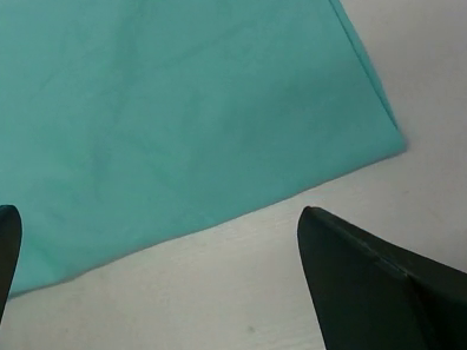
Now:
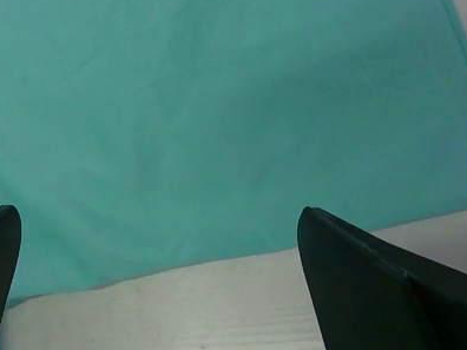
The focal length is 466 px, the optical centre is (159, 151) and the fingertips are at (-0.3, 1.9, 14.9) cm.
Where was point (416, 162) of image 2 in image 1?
[319, 131]
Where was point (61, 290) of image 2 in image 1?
[35, 286]
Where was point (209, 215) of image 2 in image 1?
[155, 201]
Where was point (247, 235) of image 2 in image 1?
[188, 214]
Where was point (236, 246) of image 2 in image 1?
[180, 226]
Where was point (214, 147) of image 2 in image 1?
[154, 141]
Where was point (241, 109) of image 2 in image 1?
[174, 105]
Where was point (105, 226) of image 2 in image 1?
[70, 224]
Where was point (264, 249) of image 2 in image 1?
[203, 225]
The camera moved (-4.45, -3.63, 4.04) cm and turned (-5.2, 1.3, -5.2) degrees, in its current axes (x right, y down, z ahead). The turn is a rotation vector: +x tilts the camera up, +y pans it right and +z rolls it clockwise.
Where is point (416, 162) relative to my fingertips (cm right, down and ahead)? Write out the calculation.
In image 1: (319, 131)
Lens distortion: small
Corrected for the turn = (319, 131) rotated by (5.2, -1.3, 5.2) degrees = (311, 103)
Shift in x = 311 - 416 = -105 px
Pixels from centre = 311 - 159 = 152 px
Depth = (focal length * move right - pixels from centre * move ahead) / shift = (466 * (-4.45) - 152 * 4.04) / (-105) = (-2073.7 - 614.08) / (-105) = -2687.78 / (-105) = 25.6 cm
Right of the camera = (x - centre x) * depth / focal length = (416 - 159) * 25.6 / 466 = 14.1 cm
Down from the camera = (y - centre y) * depth / focal length = (162 - 151) * 25.6 / 466 = 0.6 cm
Offset = (right, down, depth) - fingertips = (14.1, 0.6, 25.6) - (-0.3, 1.9, 14.9) = (14.4, -1.3, 10.7) cm
Between the fingers? no
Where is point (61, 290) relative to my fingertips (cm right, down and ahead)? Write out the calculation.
In image 1: (35, 286)
Lens distortion: small
Corrected for the turn = (35, 286) rotated by (5.2, -1.3, 5.2) degrees = (17, 230)
Shift in y = 230 - 290 = -60 px
Pixels from centre = 230 - 151 = 79 px
Depth = (focal length * move down - pixels from centre * move ahead) / shift = (466 * (-3.63) - 79 * 4.04) / (-60) = (-1691.58 - 319.16) / (-60) = -2010.74 / (-60) = 33.5 cm
Right of the camera = (x - centre x) * depth / focal length = (61 - 159) * 33.5 / 466 = -7.0 cm
Down from the camera = (y - centre y) * depth / focal length = (290 - 151) * 33.5 / 466 = 10.0 cm
Offset = (right, down, depth) - fingertips = (-7.0, 10.0, 33.5) - (-0.3, 1.9, 14.9) = (-6.7, 8.1, 18.6) cm
Between the fingers? no
